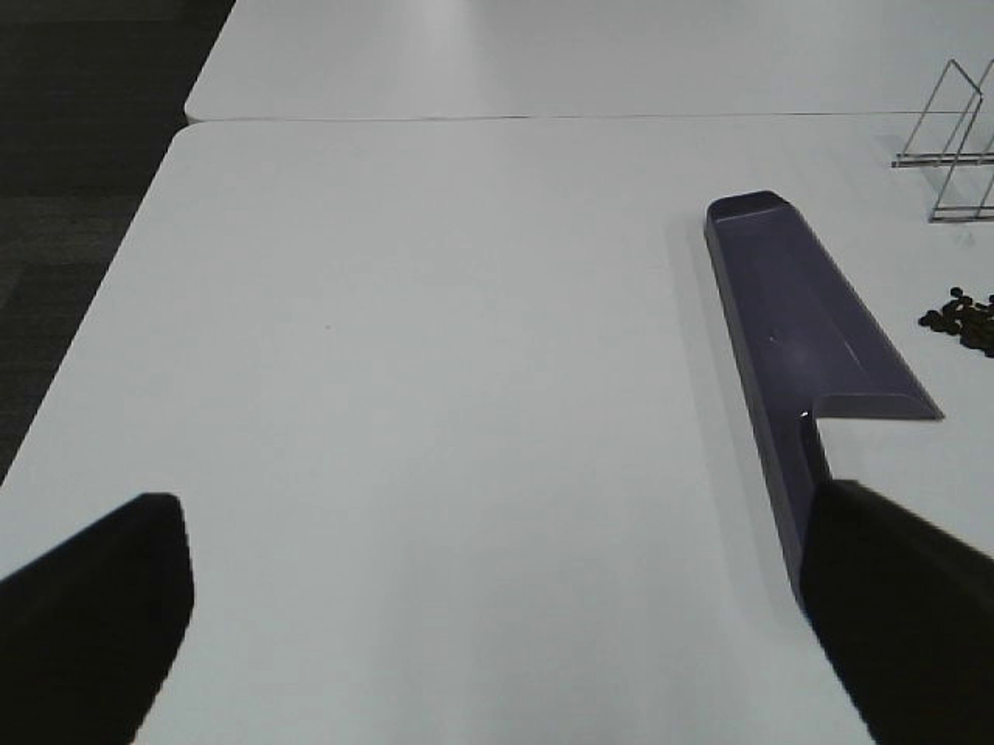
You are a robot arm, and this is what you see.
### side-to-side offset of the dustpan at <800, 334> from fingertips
Right: 19.8 cm

